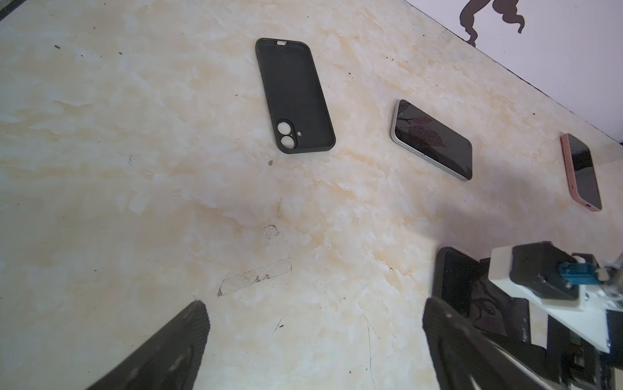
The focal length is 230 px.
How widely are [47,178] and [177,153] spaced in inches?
3.65

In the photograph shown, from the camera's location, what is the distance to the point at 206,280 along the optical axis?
0.669 feet

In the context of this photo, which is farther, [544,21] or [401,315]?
[544,21]

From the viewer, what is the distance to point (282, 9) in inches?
12.59

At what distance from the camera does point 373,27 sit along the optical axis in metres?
0.376

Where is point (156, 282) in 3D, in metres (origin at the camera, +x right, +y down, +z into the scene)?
(-0.126, 0.066, 0.192)

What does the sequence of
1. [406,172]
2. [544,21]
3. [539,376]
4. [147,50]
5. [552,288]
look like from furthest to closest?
[544,21] → [406,172] → [147,50] → [539,376] → [552,288]

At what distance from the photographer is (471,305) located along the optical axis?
0.915 feet

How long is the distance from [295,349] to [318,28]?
1.249ft

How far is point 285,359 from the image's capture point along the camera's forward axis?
8.19 inches

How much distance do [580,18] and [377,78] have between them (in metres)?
0.466

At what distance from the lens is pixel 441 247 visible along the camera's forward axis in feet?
0.974

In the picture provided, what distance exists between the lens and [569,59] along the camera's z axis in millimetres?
488

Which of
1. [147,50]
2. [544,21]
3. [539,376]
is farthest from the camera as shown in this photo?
[544,21]

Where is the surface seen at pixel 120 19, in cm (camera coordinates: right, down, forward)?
(-20.4, -17.4, 23.9)

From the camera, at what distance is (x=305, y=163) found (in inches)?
10.46

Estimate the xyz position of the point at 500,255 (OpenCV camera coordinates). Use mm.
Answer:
(163, 48, 197)

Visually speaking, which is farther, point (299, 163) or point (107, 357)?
point (299, 163)

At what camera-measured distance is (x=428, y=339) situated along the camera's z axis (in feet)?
0.310

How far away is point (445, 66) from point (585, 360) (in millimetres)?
416

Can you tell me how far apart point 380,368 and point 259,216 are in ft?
0.601

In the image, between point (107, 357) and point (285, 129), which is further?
point (285, 129)

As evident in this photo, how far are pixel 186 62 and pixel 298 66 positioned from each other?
0.432ft
